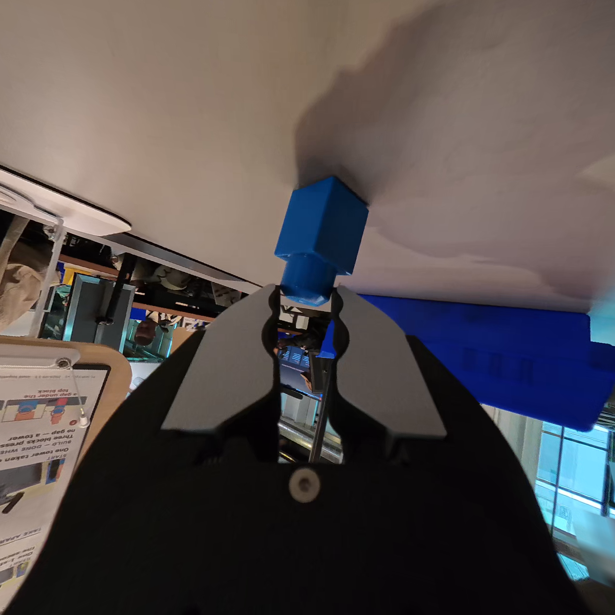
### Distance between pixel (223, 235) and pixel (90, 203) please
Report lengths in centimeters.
12.7

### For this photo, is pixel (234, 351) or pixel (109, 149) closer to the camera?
pixel (234, 351)

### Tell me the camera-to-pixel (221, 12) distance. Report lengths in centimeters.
6.6

